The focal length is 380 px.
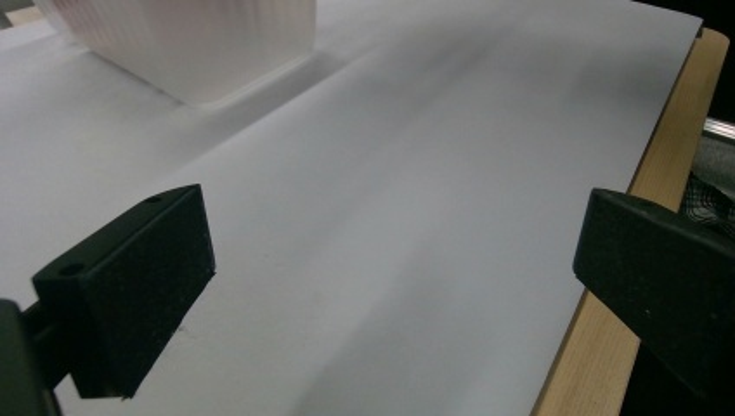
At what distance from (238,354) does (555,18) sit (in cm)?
43.5

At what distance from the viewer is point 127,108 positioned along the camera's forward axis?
10.57 inches

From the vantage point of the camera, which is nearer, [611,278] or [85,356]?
[85,356]

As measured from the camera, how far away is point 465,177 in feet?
0.755

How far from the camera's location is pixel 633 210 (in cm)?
7.6

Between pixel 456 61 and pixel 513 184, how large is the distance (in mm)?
151

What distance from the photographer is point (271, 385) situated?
147mm

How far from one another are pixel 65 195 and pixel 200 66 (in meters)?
0.111

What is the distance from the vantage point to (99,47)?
0.965 feet

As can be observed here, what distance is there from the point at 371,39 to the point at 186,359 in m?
0.305

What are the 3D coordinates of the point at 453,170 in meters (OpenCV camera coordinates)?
(0.053, -0.023, 0.234)

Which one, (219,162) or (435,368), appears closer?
(435,368)

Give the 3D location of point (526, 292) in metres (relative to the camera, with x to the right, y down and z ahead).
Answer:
(0.075, 0.040, 0.178)

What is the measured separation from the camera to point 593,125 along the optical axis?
0.270 m

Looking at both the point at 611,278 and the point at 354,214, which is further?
the point at 354,214

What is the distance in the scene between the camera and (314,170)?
0.230 m

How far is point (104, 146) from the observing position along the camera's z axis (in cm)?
24.0

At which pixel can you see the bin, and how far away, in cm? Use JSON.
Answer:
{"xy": [186, 40], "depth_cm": 22.9}
